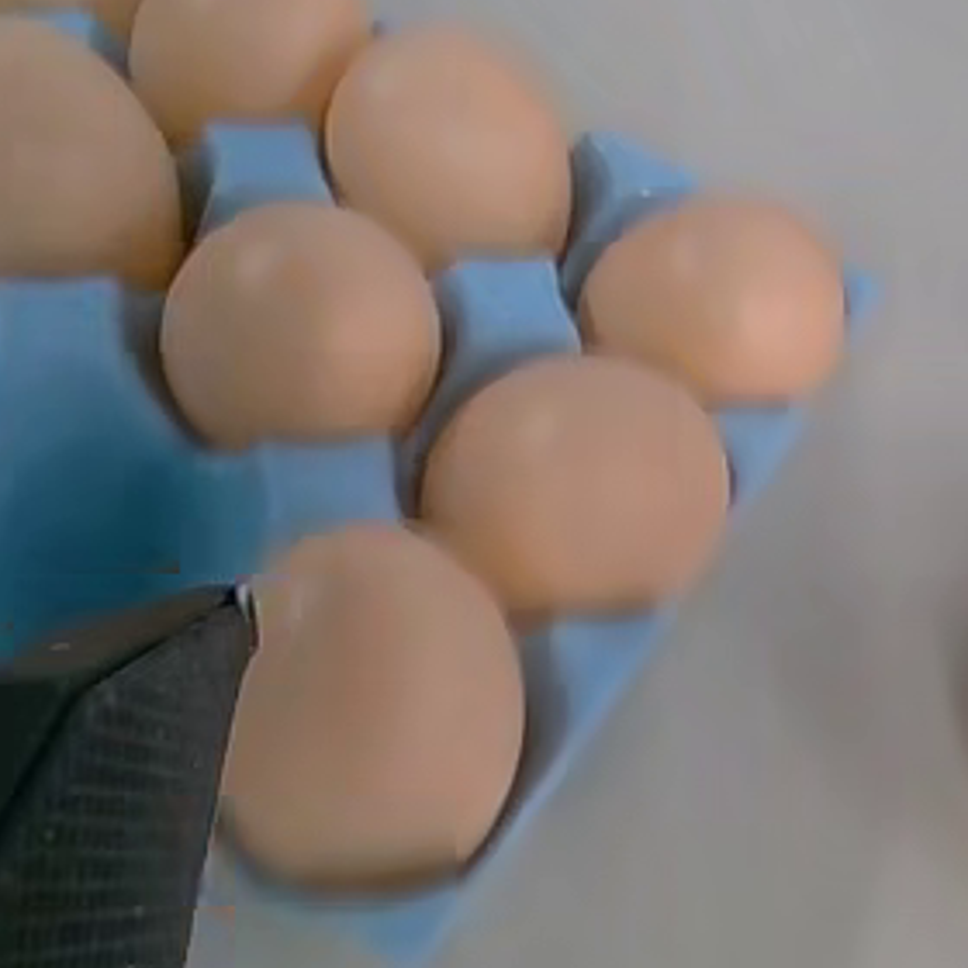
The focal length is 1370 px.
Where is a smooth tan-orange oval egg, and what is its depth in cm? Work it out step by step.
Position in the image: (582, 475)
Opposite edges: (423, 487), (727, 487)
Size in the image = 727 - 423 = 304 px
Real size ≈ 4.0 cm
Depth = focal length × real size / size in the image = 1370 × 4.0 / 304 = 18.0 cm
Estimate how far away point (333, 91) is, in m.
0.208
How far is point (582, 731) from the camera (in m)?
0.162
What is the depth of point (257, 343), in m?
0.173
